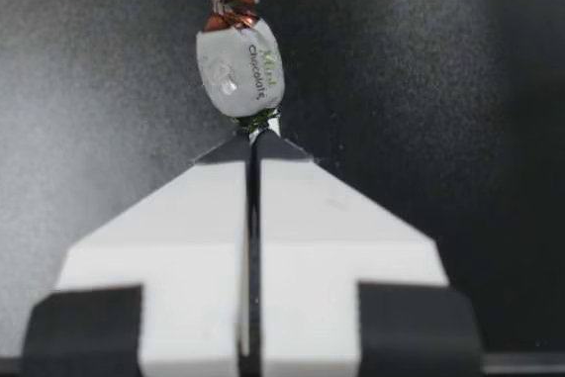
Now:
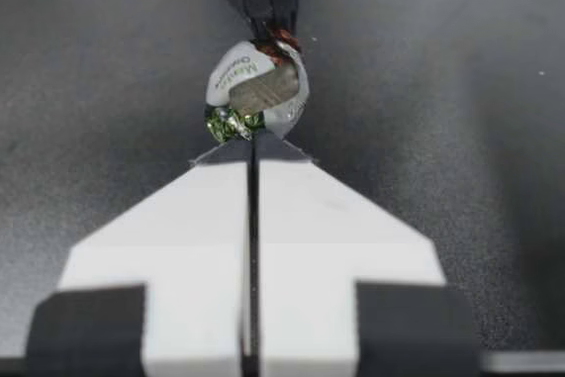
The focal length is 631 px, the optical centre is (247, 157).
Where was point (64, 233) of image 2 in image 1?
[27, 89]
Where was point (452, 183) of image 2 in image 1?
[443, 22]
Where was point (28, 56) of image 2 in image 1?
out of view
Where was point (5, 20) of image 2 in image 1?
out of view
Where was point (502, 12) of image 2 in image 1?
out of view
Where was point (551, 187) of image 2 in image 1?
[548, 24]
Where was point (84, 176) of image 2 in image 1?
[40, 23]
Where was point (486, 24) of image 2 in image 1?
out of view
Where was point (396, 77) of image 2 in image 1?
out of view
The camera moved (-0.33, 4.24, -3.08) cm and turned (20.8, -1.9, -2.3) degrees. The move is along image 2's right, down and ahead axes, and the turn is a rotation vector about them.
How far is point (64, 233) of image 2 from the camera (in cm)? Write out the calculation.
Same point in image 1: (27, 89)
Lens distortion: small
Without the rotation = (27, 89) rotated by (-20.8, 1.9, 2.3) degrees = (43, 313)
Shift in y = 313 - 233 = 80 px
Pixels from centre = 313 - 157 = 156 px
Depth = (focal length * move down - pixels from centre * move ahead) / shift = (631 * 4.24 - 156 * (-3.08)) / 80 = (2675.44 - (-480.48)) / 80 = 3155.92 / 80 = 39.4 cm
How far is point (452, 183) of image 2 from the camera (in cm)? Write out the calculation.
Same point in image 1: (443, 22)
Lens distortion: small
Without the rotation = (443, 22) rotated by (-20.8, 1.9, 2.3) degrees = (465, 262)
Shift in y = 262 - 183 = 79 px
Pixels from centre = 262 - 157 = 105 px
Depth = (focal length * move down - pixels from centre * move ahead) / shift = (631 * 4.24 - 105 * (-3.08)) / 79 = (2675.44 - (-323.4)) / 79 = 2998.84 / 79 = 38.0 cm
